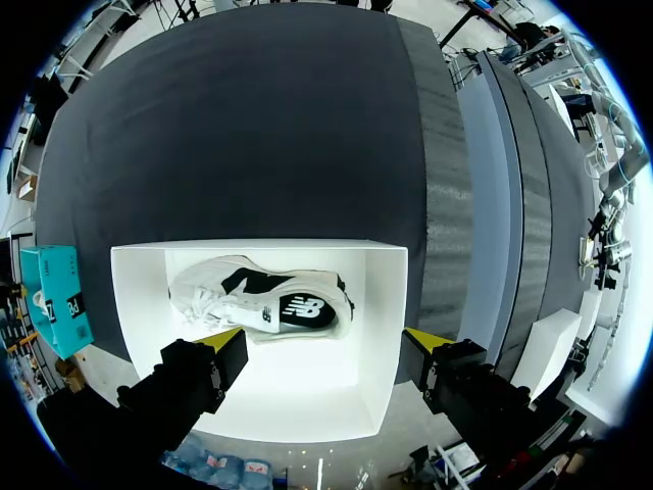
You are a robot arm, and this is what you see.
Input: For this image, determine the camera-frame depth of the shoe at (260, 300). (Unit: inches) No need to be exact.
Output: 10 in.
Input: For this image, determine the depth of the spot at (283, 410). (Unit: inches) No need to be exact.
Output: 12 in.
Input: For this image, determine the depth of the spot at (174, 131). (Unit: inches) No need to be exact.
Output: 12 in.
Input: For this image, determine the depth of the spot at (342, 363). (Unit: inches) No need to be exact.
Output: 15 in.
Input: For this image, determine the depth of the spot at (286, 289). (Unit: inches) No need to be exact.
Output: 11 in.
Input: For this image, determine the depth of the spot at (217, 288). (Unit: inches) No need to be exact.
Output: 11 in.
